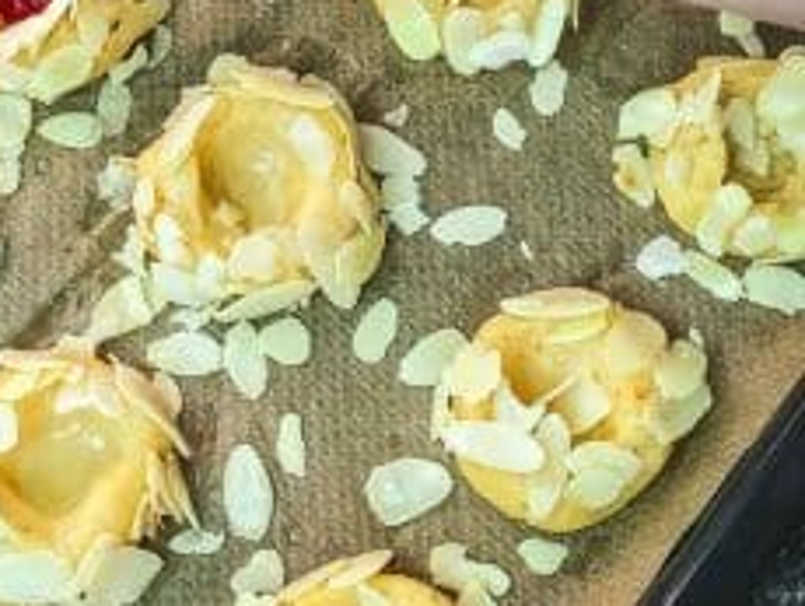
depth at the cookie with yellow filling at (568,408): 684 mm.
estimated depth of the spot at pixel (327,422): 695 mm.
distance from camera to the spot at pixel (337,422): 695 mm.
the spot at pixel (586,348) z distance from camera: 690 mm.
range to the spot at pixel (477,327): 702 mm.
